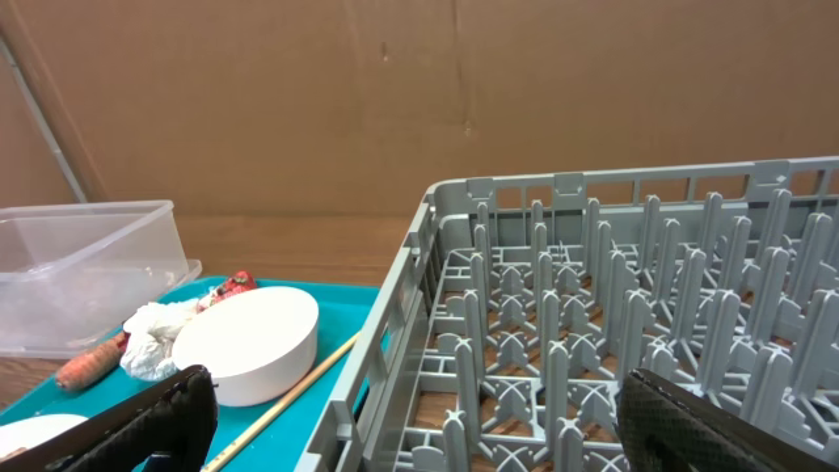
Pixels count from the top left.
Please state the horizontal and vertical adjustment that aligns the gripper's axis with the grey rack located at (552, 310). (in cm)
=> You'd move 8.8 centimetres right and 8.8 centimetres down.
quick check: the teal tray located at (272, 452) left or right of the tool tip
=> My answer: left.
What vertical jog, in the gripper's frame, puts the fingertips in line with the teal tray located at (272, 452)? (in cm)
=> It's 19.4 centimetres down.
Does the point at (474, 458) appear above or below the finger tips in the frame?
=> In the frame, the point at (474, 458) is below the finger tips.
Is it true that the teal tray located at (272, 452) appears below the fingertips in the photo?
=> Yes.
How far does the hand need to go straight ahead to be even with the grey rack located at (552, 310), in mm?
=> 160 millimetres.
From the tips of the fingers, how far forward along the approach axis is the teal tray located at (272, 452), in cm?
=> Around 13.5 centimetres forward.
